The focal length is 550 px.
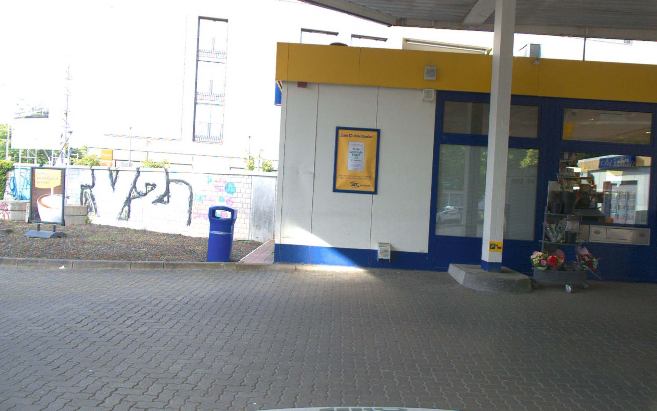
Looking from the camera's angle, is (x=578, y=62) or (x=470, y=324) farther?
(x=578, y=62)

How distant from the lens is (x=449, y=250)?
30.5 feet

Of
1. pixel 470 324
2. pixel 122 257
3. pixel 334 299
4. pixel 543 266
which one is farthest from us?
pixel 122 257

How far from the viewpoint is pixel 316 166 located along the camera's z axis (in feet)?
30.3

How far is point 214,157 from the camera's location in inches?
1554

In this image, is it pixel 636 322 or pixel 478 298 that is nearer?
pixel 636 322

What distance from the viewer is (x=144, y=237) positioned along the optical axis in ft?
45.8

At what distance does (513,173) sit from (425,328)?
4216mm

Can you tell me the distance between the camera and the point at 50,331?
5.64m

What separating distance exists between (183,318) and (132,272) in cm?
321

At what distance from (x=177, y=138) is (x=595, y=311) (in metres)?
35.5

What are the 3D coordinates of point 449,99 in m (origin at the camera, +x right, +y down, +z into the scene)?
(1.94, -1.63, 9.27)

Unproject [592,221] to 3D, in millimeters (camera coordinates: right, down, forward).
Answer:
(5151, 361, 10984)

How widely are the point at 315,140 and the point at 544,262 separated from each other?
4012 millimetres

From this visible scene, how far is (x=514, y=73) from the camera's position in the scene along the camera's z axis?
8884mm

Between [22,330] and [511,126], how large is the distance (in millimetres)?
7605

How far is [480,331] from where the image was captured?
594 centimetres

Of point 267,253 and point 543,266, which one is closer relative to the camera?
point 543,266

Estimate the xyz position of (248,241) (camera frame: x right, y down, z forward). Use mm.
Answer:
(-2168, 964, 14118)

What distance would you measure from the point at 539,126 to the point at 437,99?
1781mm

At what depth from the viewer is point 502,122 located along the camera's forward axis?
8.33 metres

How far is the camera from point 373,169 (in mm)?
9246

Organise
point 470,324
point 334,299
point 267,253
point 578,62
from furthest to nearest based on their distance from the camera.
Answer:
point 267,253 > point 578,62 > point 334,299 > point 470,324
